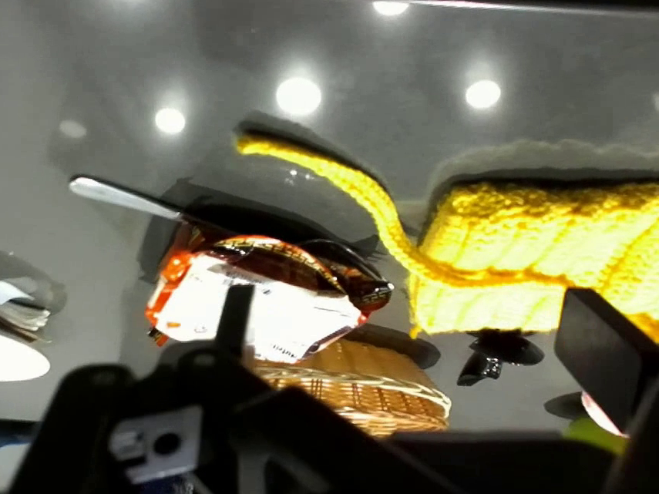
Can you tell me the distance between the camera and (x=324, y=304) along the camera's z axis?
0.341 metres

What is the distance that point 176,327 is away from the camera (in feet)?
1.288

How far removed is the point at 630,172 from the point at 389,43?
0.146 meters

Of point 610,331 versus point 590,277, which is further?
point 590,277

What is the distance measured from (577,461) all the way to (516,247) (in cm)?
22.1

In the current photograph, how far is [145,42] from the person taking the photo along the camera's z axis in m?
0.222

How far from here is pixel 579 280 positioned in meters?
0.343

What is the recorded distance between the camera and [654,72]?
226 millimetres

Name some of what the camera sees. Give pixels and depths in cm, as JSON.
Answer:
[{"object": "white label", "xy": [274, 298], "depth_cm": 33.4}, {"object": "yellow knitted cloth", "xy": [613, 249], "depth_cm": 30.8}, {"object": "black utensil", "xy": [496, 352], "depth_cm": 46.2}, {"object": "wicker basket", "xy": [367, 395], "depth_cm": 47.7}]

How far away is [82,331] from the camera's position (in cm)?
55.0

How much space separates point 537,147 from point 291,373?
0.274m

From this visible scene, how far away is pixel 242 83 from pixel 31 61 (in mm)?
89

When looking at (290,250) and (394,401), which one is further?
(394,401)

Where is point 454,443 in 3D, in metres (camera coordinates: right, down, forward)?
(0.021, 0.033, 0.096)

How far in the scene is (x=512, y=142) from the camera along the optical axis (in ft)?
0.872

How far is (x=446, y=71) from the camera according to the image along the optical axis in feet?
0.751

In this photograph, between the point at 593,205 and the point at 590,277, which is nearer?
the point at 593,205

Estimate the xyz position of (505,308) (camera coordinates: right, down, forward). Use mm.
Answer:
(116, 41, 381)
